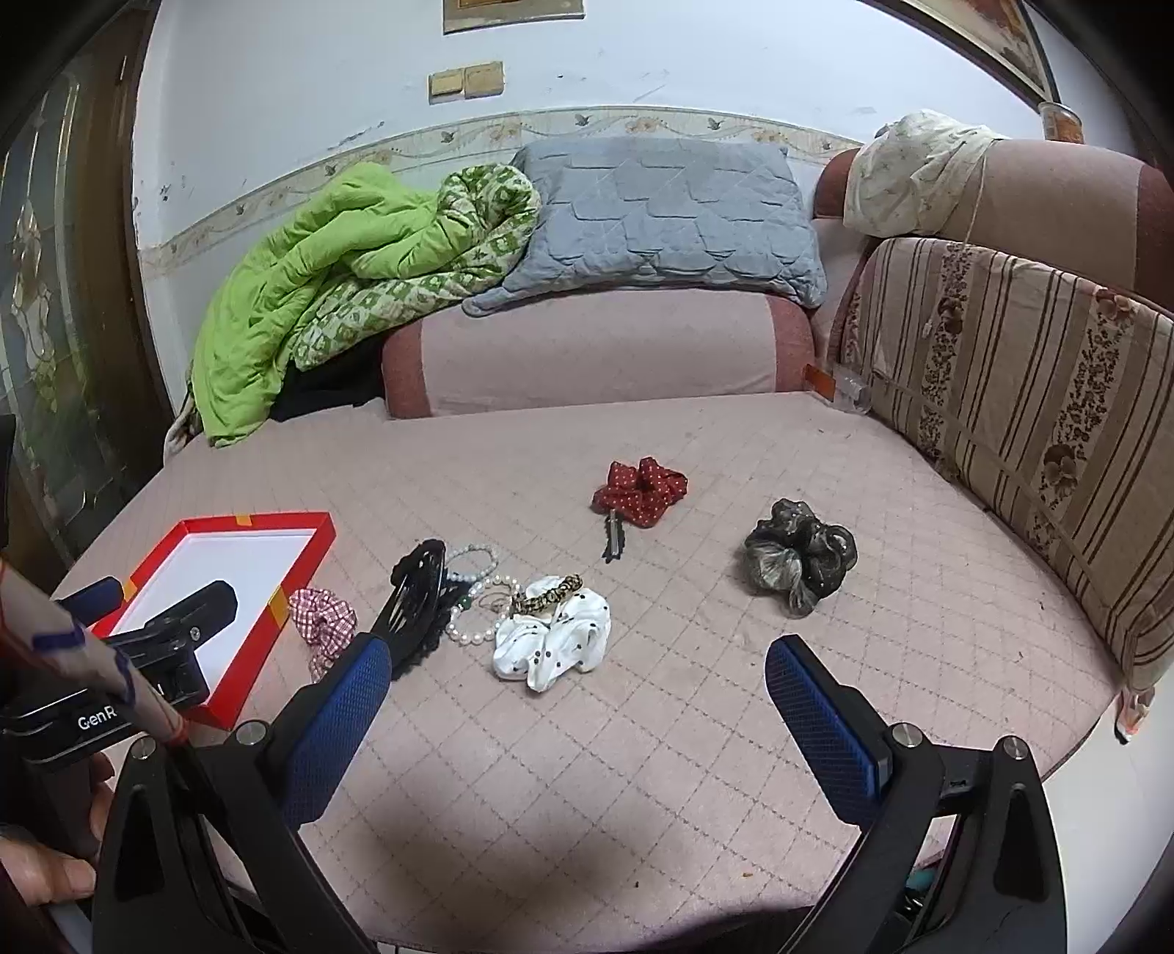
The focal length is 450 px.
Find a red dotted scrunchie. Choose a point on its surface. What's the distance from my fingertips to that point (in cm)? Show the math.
Where the fingertips would meet: at (582, 631), depth ≈ 12.9 cm
Red dotted scrunchie: at (643, 490), depth ≈ 45.7 cm
Forward = object depth - fingertip depth = 45.7 - 12.9 = 32.8 cm
Right of the fingertips ≈ 6.4 cm
Down from the fingertips ≈ -5.3 cm
Total distance = √(forward² + right² + down²) = √(32.8² + 6.4² + (-5.3)²) = 33.8 cm
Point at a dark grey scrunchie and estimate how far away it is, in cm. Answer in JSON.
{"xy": [800, 555], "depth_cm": 33.3}
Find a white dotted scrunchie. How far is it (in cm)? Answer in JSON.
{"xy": [555, 646], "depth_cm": 26.8}
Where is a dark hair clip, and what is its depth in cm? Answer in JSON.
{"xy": [613, 545], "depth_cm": 41.6}
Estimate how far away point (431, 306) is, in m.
0.717
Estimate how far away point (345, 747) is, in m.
0.077
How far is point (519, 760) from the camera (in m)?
0.241
